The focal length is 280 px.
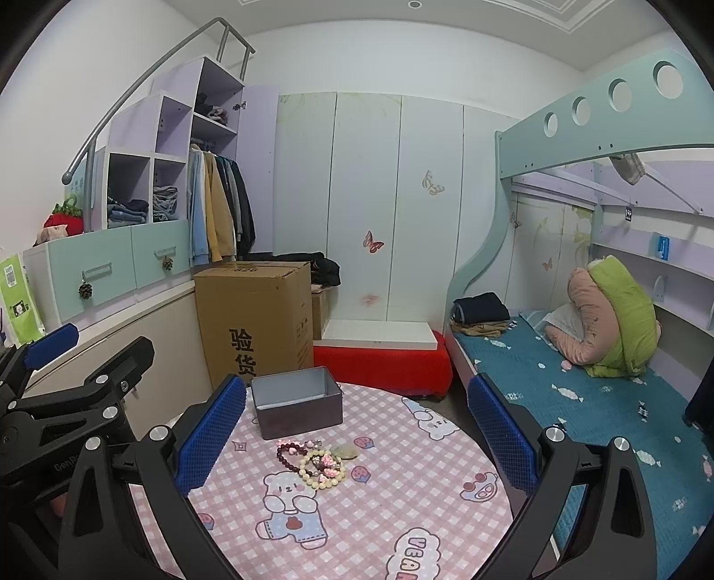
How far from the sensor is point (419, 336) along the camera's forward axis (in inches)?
60.94

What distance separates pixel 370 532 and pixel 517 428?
30.0 centimetres

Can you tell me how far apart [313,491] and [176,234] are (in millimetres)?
1161

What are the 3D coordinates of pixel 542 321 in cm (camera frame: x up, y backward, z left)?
(-13.6, -144.5, -114.7)

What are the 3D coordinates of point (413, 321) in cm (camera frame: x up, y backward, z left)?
(-14.5, -177.3, -35.9)

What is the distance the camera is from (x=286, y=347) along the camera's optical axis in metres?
1.07

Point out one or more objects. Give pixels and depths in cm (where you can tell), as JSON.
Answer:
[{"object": "dark red bead bracelet", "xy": [286, 455]}, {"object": "pink checked cloth", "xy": [402, 469], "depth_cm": 34.7}, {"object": "cream bead bracelet", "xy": [320, 473]}]

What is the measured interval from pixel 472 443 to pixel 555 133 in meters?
1.21

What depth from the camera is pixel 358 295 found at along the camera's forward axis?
174.8 centimetres

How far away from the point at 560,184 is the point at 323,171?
1.59 meters

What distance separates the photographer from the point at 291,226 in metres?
1.65

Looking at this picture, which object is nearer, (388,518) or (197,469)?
(197,469)

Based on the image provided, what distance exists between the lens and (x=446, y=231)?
160.0 cm

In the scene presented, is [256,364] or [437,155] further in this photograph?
[437,155]

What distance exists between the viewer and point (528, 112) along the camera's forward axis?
4.324 feet

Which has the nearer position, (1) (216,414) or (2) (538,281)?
(1) (216,414)

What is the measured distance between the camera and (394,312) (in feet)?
5.79

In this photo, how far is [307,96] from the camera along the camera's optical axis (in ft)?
4.58
